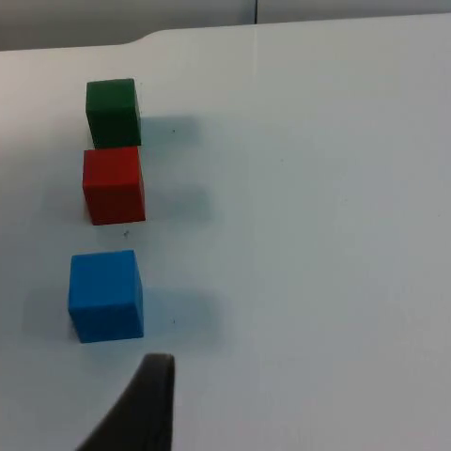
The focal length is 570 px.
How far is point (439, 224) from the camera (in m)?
0.508
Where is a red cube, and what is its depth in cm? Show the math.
Location: (113, 180)
Opposite edges: (109, 149), (116, 223)
Size in pixels = √((116 − 109)² + (223 − 149)²) = 74 px
True size ≈ 6.7 cm
Depth = focal length × true size / size in pixels = 570 × 6.7 / 74 = 51.6 cm
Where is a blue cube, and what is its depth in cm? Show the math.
Location: (106, 290)
Opposite edges: (101, 253), (109, 340)
Size in pixels = √((109 − 101)² + (340 − 253)²) = 87 px
True size ≈ 6.7 cm
Depth = focal length × true size / size in pixels = 570 × 6.7 / 87 = 43.9 cm
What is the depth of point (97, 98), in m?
0.573
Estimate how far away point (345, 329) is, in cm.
44.2
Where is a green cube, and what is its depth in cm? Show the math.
Location: (113, 105)
Opposite edges: (87, 116), (138, 111)
Size in pixels = √((138 − 87)² + (116 − 111)²) = 51 px
True size ≈ 5.1 cm
Depth = focal length × true size / size in pixels = 570 × 5.1 / 51 = 57.0 cm
